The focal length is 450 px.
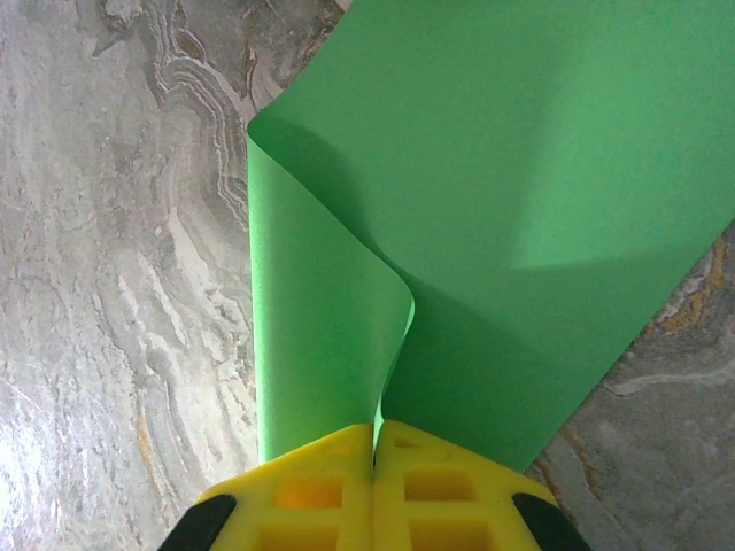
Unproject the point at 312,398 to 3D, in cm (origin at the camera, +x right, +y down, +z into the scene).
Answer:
(-1.3, 2.8, 10.2)

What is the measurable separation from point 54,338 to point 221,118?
87mm

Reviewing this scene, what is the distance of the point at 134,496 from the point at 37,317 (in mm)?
68

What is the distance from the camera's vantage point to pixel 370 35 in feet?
0.356

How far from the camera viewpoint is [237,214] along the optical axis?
0.119 meters

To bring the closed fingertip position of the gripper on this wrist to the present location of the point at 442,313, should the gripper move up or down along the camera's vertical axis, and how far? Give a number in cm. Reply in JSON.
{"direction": "up", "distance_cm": 2.7}

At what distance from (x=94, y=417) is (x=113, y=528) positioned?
1.21 inches

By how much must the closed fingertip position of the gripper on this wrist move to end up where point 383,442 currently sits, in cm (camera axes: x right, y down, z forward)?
(0.1, -0.6, -1.3)

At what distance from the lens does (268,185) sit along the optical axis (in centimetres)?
11.4

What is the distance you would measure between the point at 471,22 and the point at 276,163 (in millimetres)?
56

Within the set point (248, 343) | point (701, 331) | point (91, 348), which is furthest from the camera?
point (91, 348)

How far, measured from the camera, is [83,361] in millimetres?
134

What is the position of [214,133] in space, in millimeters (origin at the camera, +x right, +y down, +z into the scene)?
(-44, -40, 126)

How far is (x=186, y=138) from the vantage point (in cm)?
13.0

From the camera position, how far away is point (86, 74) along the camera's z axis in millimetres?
151

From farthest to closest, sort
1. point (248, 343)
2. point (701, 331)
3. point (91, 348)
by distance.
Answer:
point (91, 348)
point (248, 343)
point (701, 331)

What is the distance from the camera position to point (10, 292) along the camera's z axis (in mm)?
151

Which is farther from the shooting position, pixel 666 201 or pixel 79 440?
pixel 79 440

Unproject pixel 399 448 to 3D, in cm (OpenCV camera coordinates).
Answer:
(0.5, 3.0, 7.9)

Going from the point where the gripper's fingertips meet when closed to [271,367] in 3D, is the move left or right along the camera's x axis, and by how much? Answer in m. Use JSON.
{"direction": "left", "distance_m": 0.024}

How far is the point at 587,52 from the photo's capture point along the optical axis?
0.291 feet

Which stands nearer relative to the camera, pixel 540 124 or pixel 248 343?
pixel 540 124

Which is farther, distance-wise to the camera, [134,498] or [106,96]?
[106,96]

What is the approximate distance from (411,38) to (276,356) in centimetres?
8.1

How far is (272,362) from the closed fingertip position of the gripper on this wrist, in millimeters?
31

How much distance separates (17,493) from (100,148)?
110 millimetres

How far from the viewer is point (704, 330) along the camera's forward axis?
78 millimetres
